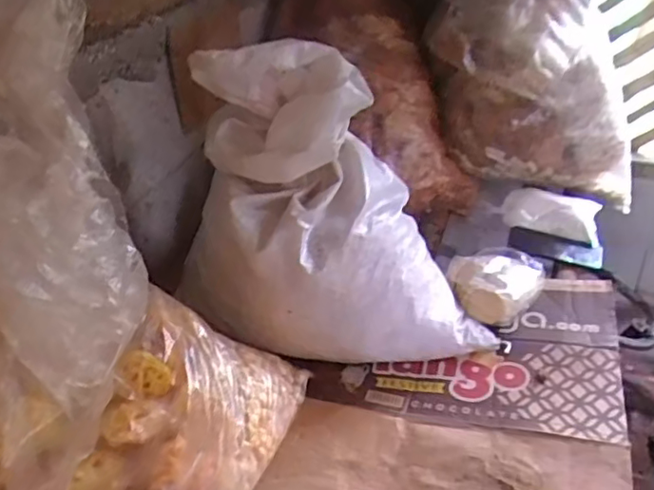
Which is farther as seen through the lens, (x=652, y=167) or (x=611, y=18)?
(x=652, y=167)

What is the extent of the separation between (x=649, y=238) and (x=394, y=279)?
0.953 metres

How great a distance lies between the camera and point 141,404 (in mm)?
542

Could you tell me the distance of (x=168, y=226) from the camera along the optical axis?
1.066 meters

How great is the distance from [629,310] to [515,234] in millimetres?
497

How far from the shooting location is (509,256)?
3.223 feet

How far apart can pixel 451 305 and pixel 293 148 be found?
0.319 meters

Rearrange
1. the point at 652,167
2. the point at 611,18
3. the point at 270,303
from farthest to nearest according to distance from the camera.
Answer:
1. the point at 652,167
2. the point at 611,18
3. the point at 270,303

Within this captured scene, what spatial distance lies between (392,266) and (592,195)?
643 millimetres

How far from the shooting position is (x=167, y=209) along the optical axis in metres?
1.053

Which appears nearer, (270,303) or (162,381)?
(162,381)

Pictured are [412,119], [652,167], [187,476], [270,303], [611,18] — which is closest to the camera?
[187,476]

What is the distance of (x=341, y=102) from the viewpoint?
2.684ft

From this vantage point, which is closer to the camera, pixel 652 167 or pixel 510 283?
pixel 510 283

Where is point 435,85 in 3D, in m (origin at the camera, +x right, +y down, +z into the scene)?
(0.207, -0.303, 1.142)

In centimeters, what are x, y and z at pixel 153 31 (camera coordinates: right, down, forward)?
(-26.5, -32.5, 91.6)

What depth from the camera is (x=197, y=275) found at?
88.5 centimetres

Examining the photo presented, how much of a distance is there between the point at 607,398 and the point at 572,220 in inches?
17.80

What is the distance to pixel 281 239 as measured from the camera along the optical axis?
0.764m

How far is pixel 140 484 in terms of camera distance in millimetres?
522

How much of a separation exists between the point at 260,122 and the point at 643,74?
1020 mm

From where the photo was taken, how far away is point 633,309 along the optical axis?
1444 millimetres

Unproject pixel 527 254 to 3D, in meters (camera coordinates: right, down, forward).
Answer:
(0.323, 0.016, 0.971)
